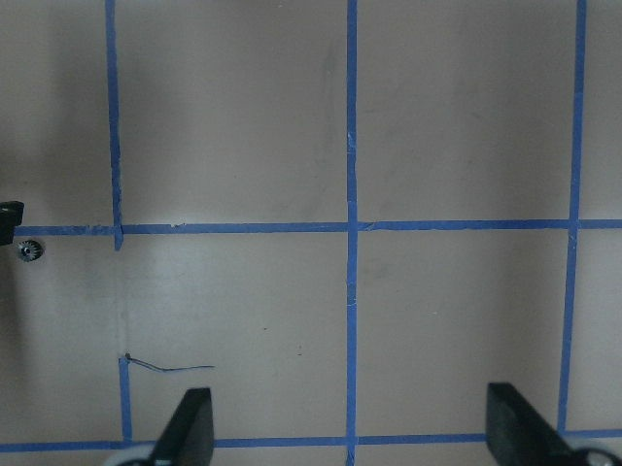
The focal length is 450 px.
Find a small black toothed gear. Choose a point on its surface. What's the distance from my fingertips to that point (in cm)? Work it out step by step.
Where the fingertips would meet: at (346, 395), depth: about 16.0 cm
Small black toothed gear: at (29, 249), depth: about 47.3 cm
Ahead = object depth - fingertip depth = 47.3 - 16.0 = 31.3 cm
Right of the fingertips: about -30.9 cm
Down from the fingertips: about -4.0 cm
Distance = sqrt(ahead^2 + right^2 + down^2) = sqrt(31.3^2 + (-30.9)^2 + (-4.0)^2) = 44.2 cm
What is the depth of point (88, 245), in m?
0.47
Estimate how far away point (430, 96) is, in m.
0.47
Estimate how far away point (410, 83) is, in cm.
46.5
